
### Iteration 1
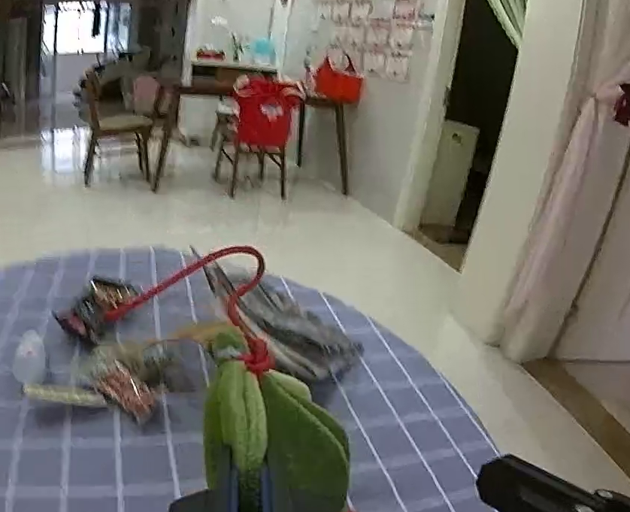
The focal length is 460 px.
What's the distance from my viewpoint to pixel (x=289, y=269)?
around 2.15 m
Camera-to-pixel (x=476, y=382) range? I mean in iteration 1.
around 1.62 m
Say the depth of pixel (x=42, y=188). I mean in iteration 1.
around 2.71 m

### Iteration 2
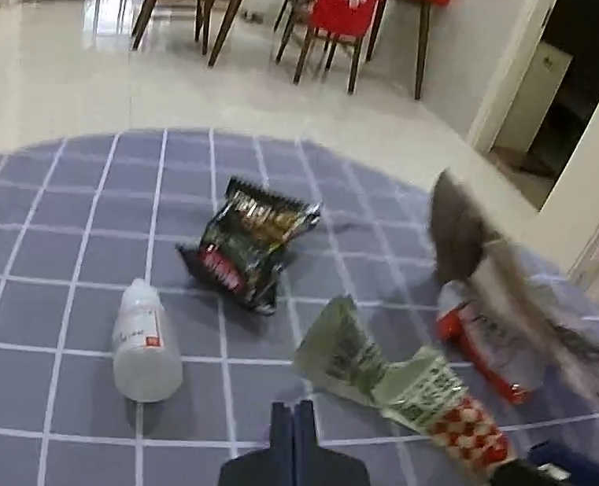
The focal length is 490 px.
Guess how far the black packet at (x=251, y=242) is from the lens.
around 0.24 m

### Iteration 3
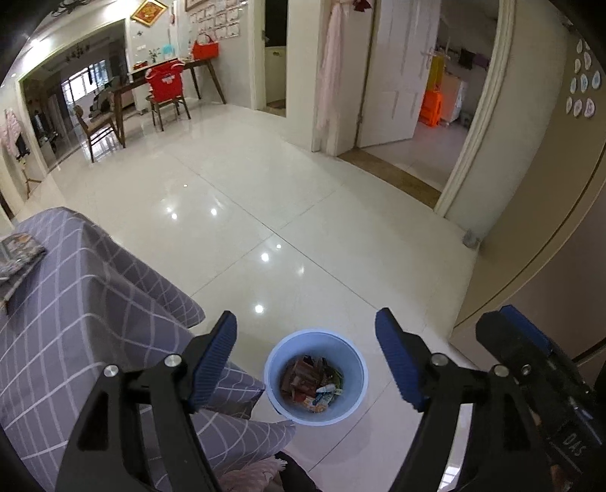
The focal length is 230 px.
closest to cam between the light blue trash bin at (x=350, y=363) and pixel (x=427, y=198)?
the light blue trash bin at (x=350, y=363)
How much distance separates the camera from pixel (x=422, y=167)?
around 1.60 m
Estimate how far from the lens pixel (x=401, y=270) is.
around 0.98 m
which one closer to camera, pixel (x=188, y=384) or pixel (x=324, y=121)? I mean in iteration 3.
pixel (x=188, y=384)
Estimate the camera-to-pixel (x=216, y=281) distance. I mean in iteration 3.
around 0.90 m
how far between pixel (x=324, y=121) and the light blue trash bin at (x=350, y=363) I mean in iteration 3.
around 1.42 m
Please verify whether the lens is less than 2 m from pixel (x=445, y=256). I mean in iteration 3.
yep
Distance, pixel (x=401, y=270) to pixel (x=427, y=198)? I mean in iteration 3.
around 0.66 m
